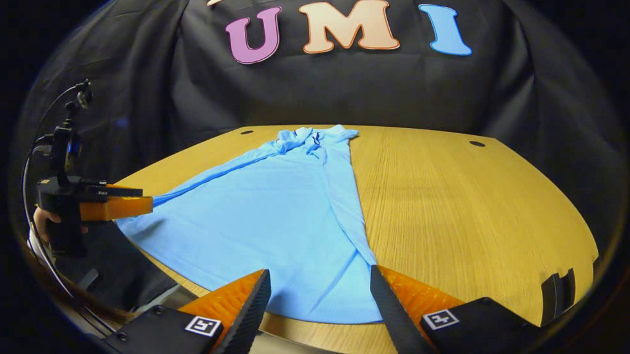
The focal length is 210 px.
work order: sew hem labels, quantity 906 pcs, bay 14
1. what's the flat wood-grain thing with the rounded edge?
a wooden table
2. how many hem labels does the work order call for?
906 pcs
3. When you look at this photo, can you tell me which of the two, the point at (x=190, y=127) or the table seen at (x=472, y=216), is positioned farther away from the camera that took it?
point at (x=190, y=127)
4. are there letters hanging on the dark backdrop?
yes, there are
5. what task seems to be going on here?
it looks like a light blue garment is being spread out or folded with grippers.
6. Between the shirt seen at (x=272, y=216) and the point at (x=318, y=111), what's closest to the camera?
shirt seen at (x=272, y=216)
